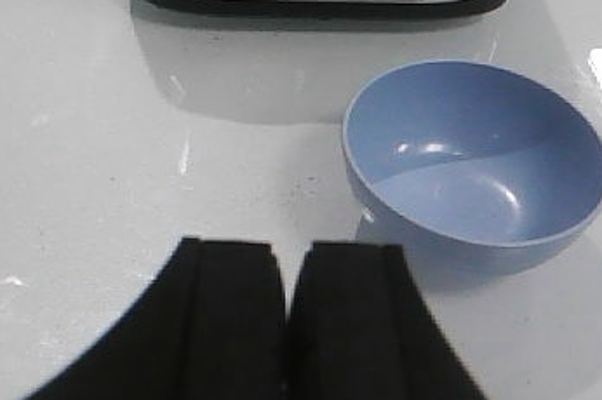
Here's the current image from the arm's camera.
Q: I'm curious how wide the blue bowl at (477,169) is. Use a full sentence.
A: The blue bowl at (477,169) is roughly 13.2 cm across.
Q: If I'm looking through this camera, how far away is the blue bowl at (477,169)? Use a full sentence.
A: The blue bowl at (477,169) lies at roughly 48.5 cm from the camera.
